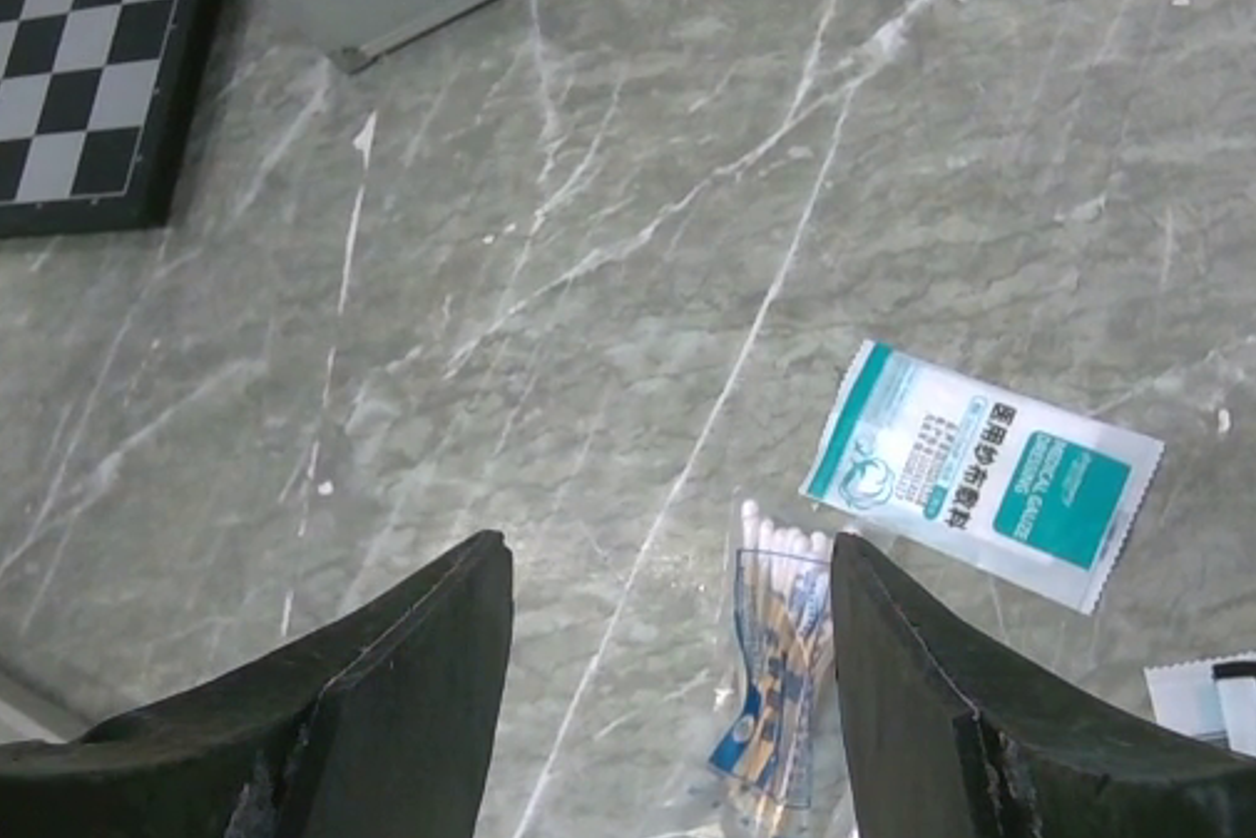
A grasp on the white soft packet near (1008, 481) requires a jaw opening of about 5.6 cm.
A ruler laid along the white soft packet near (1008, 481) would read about 10.0 cm.
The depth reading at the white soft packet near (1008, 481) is 31.2 cm.
